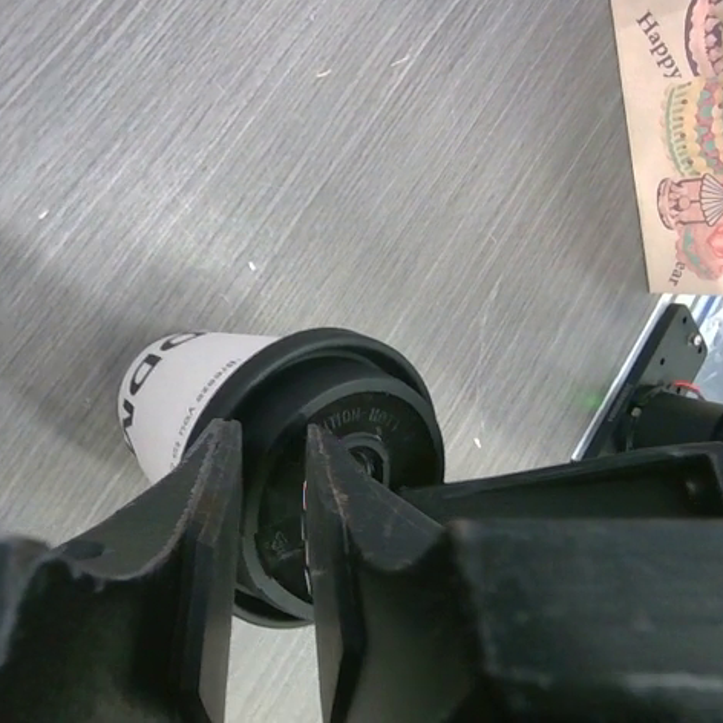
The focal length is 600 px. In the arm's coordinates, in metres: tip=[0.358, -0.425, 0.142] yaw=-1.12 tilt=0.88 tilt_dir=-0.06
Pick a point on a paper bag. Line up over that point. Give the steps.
Paper bag: at (693, 45)
Spot straight below the gripper: (271, 432)
Offset right in the picture ≈ 0.327 m
Offset up in the picture ≈ 0.173 m
Picture right, in the arm's axes = (cos(yaw), sin(yaw)) = (cos(-1.12), sin(-1.12)) = (0.436, -0.900)
Picture up, in the arm's axes = (-sin(yaw), cos(yaw)) = (0.900, 0.436)
Move = offset right * picture right + offset up * picture up = 0.327 * (0.436, -0.900) + 0.173 * (0.900, 0.436) = (0.298, -0.219) m
Target = tip + move = (0.358, -0.425) + (0.298, -0.219) = (0.656, -0.644) m
Distance to move = sqrt(0.298^2 + (-0.219)^2) = 0.370 m
Already lined up (within 0.02 m)? 0.370 >= 0.02, so no
